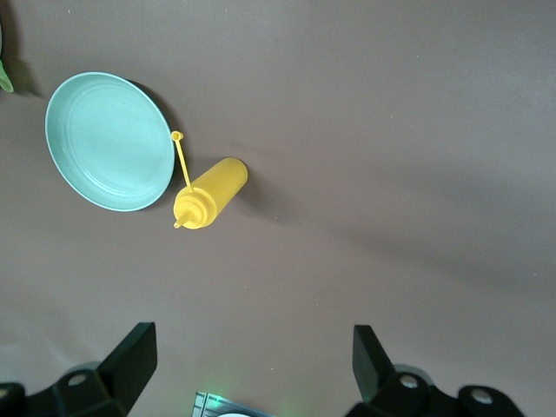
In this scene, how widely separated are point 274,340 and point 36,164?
0.56m

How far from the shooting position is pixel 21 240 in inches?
29.18

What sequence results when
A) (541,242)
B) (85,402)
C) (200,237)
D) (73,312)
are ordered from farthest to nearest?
(73,312) → (200,237) → (541,242) → (85,402)

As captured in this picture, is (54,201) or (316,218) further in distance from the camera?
(54,201)

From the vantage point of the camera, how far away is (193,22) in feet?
1.49

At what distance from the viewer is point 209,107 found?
492mm

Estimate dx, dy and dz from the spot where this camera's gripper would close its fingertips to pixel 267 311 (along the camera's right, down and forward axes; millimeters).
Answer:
(-12, 121, 436)

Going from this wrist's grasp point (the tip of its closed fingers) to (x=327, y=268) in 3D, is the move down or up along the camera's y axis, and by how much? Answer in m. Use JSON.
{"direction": "down", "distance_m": 0.031}

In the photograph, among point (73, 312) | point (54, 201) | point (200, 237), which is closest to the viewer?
point (200, 237)

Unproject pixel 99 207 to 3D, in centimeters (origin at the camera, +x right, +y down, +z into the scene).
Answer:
(-34.3, -0.5, 63.5)

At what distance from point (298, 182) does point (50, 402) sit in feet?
1.36

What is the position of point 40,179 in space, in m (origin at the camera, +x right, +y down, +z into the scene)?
(-0.470, -0.060, 0.653)

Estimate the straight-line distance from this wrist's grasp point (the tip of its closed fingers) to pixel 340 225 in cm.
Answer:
34.6

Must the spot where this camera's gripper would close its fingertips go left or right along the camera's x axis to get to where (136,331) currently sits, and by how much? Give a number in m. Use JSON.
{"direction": "left", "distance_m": 0.049}

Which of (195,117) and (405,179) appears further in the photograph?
(195,117)

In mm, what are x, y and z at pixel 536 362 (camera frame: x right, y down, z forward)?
(361, 215, 470)

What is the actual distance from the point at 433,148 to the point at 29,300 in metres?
0.95

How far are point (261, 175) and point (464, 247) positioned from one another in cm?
29.8

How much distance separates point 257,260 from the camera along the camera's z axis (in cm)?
56.5

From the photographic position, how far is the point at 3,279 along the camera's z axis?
81.9 centimetres

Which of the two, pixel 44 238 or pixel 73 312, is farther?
pixel 73 312

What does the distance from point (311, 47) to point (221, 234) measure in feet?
1.05

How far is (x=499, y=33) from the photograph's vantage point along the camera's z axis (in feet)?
1.17

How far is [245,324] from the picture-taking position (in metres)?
0.63

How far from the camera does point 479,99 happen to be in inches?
15.12

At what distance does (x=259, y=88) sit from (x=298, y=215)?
19.1 cm

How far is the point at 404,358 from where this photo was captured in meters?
0.54
